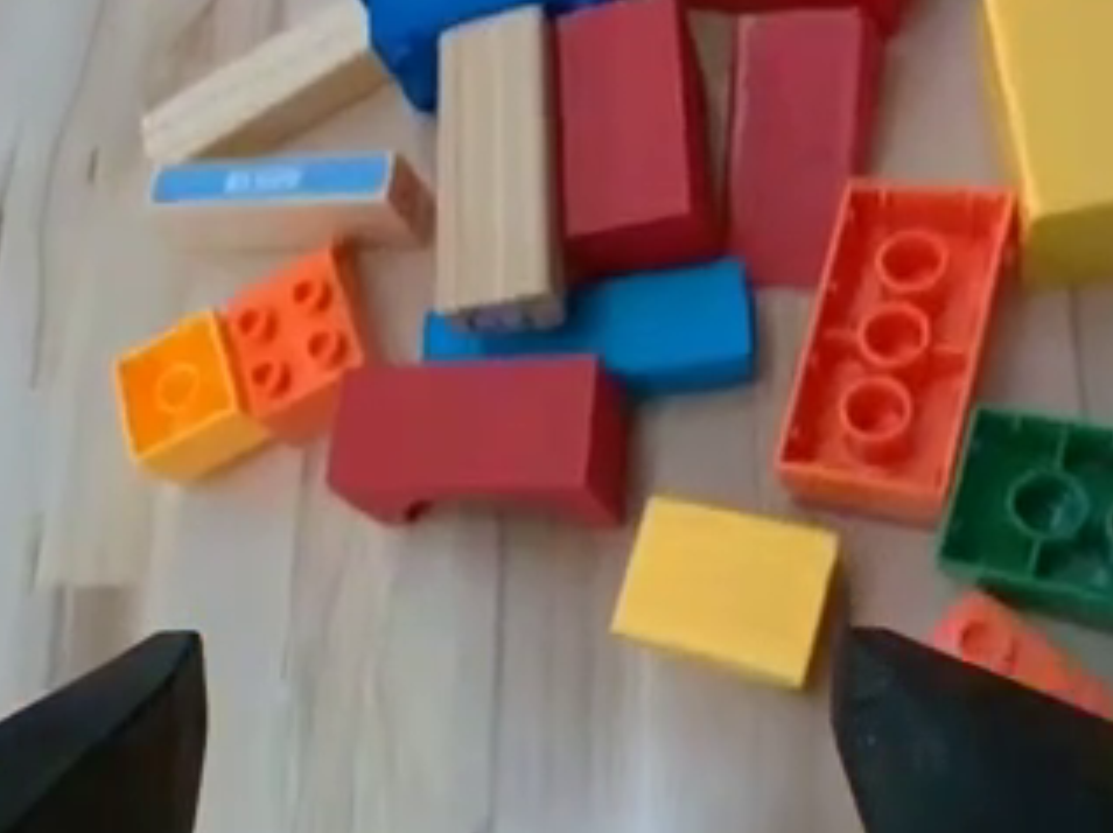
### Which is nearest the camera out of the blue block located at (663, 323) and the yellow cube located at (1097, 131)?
The yellow cube

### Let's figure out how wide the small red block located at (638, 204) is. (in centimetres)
3.1 centimetres

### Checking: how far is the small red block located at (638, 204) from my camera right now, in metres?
0.243 metres

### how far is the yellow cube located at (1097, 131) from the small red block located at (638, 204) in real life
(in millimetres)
86 millimetres

